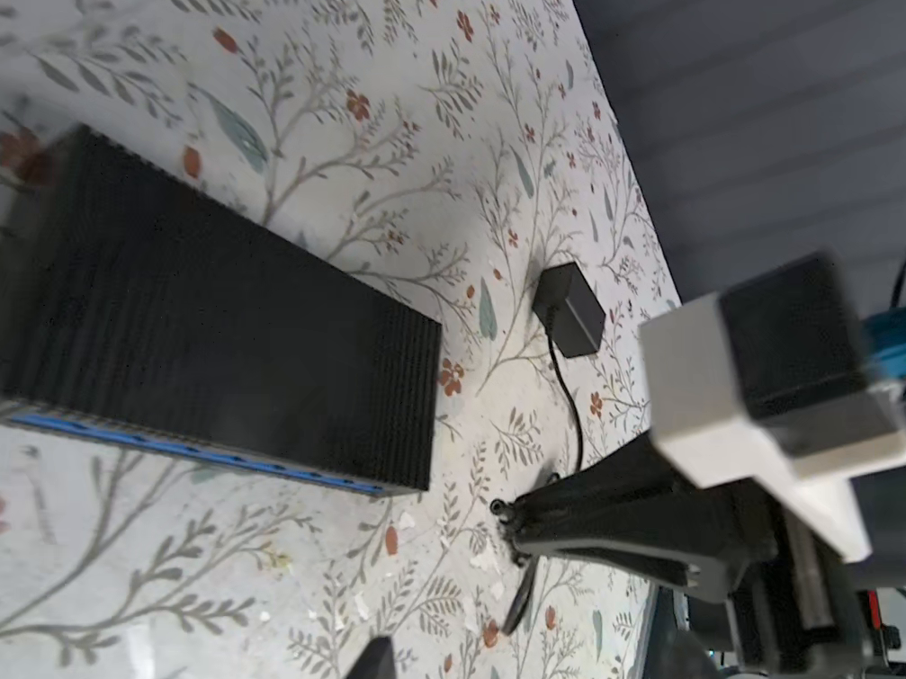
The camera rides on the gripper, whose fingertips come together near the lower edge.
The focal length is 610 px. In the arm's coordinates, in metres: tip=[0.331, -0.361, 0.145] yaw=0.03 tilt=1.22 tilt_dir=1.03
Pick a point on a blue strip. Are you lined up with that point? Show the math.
Blue strip: pixel (28, 420)
Going straight down, the gripper lands at: (111, 657)
Error right in the picture ≈ -0.037 m
Error up in the picture ≈ 0.049 m
Picture right, in the arm's axes = (cos(yaw), sin(yaw)) = (cos(0.03), sin(0.03)) = (1.000, 0.030)
Picture up, in the arm's axes = (-sin(yaw), cos(yaw)) = (-0.030, 1.000)
Move = error right × picture right + error up × picture up = -0.037 × (1.000, 0.030) + 0.049 × (-0.030, 1.000) = (-0.038, 0.048) m
Goal = tip + move = (0.331, -0.361) + (-0.038, 0.048) = (0.293, -0.313) m
Distance to move = √((-0.038)² + 0.048²) = 0.061 m
Lined up (within 0.02 m)? 0.061 ≥ 0.02, so no
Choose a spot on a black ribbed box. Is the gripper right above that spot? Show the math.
Black ribbed box: pixel (160, 330)
Going straight down, the gripper lands at: (111, 657)
Error right in the picture ≈ -0.020 m, ignoring height (the point only appears right of the landing spot because of the viewpoint)
Error up in the picture ≈ 0.074 m
Picture right, in the arm's axes = (cos(yaw), sin(yaw)) = (cos(0.03), sin(0.03)) = (1.000, 0.030)
Picture up, in the arm's axes = (-sin(yaw), cos(yaw)) = (-0.030, 1.000)
Move = error right × picture right + error up × picture up = -0.020 × (1.000, 0.030) + 0.074 × (-0.030, 1.000) = (-0.022, 0.073) m
Goal = tip + move = (0.331, -0.361) + (-0.022, 0.073) = (0.309, -0.288) m
Distance to move = √((-0.022)² + 0.073²) = 0.076 m
Lined up (within 0.02 m)? 0.076 ≥ 0.02, so no
